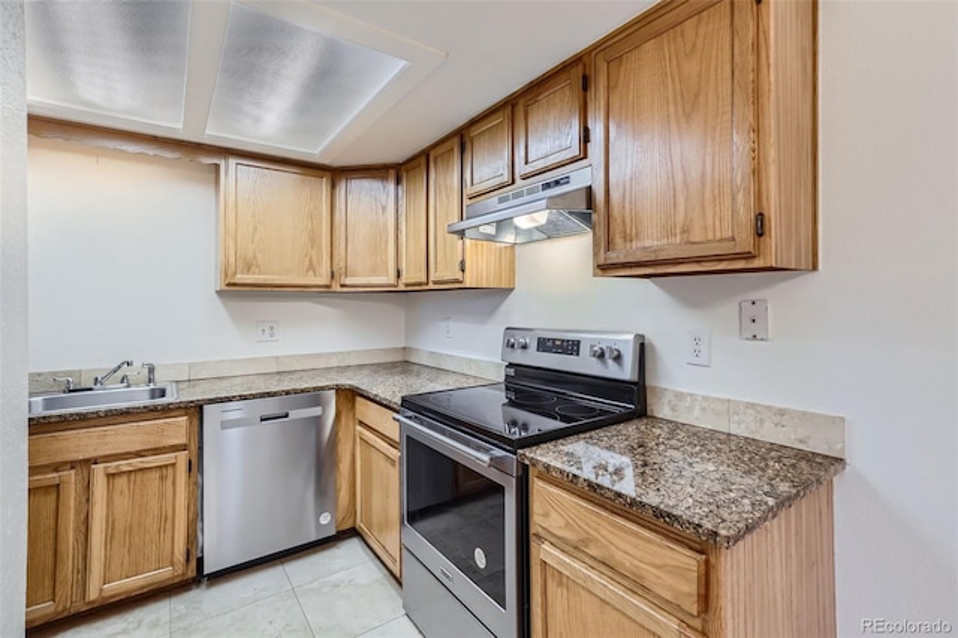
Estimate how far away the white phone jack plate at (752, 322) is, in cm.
131.3
